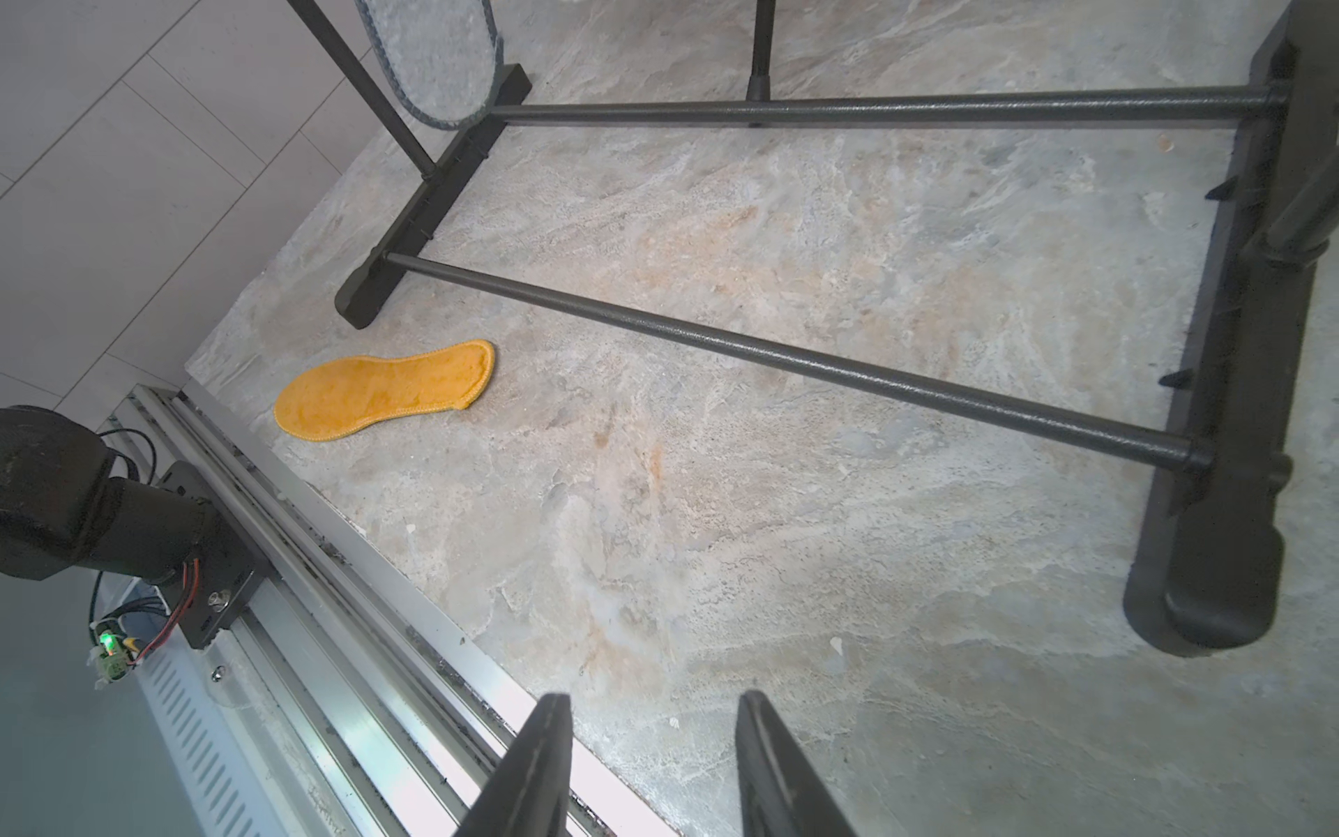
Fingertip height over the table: 14.4 cm
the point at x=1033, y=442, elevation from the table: 0.0 cm
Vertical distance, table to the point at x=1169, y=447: 2.3 cm
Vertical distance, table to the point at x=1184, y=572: 2.8 cm
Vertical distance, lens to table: 24.6 cm
